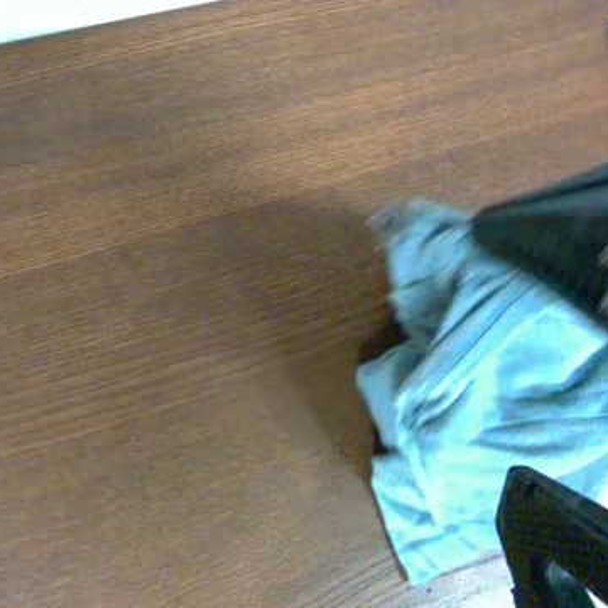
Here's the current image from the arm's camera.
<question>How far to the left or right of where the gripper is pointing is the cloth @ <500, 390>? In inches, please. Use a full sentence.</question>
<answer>The left-right offset of the cloth @ <500, 390> with respect to the end effector is 5.8 inches right.</answer>
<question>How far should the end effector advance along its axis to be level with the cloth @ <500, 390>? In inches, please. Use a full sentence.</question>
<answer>The approach-axis offset between the TCP and the cloth @ <500, 390> is 7.2 inches.</answer>
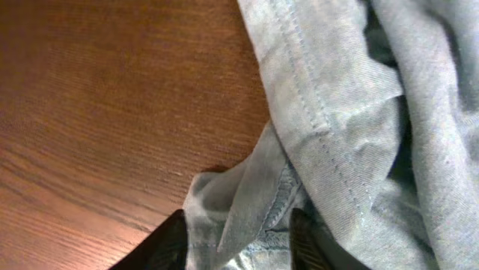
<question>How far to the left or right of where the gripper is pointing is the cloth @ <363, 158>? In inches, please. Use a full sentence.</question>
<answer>The left-right offset of the cloth with respect to the end effector is 1.8 inches right.</answer>
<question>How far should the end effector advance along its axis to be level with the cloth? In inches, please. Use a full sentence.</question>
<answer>The approach-axis offset between the TCP and the cloth is 0.2 inches.</answer>
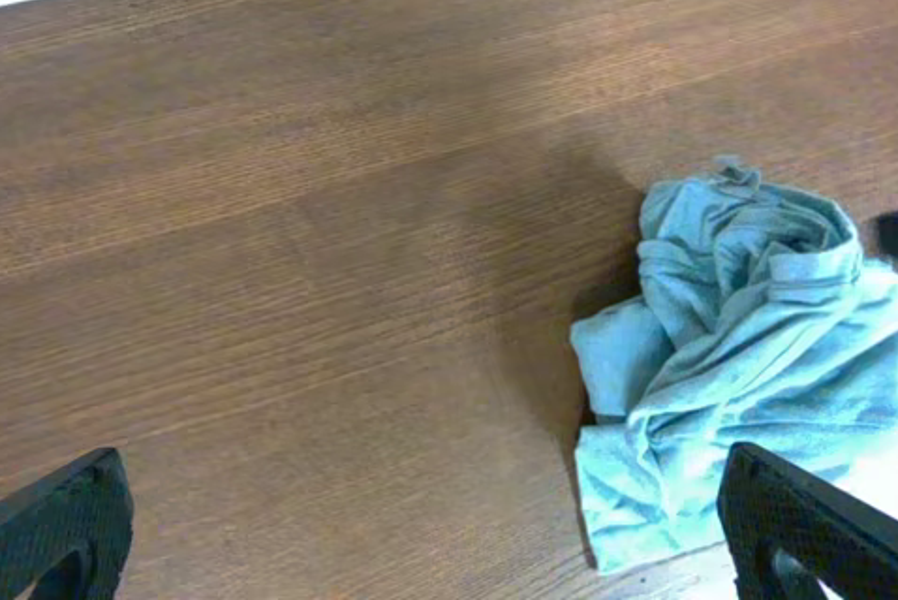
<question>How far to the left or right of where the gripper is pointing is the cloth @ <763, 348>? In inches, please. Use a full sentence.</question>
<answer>The left-right offset of the cloth with respect to the end effector is 6.0 inches right.</answer>
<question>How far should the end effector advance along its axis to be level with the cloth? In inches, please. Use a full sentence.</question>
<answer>The approach-axis offset between the TCP and the cloth is 6.4 inches.</answer>
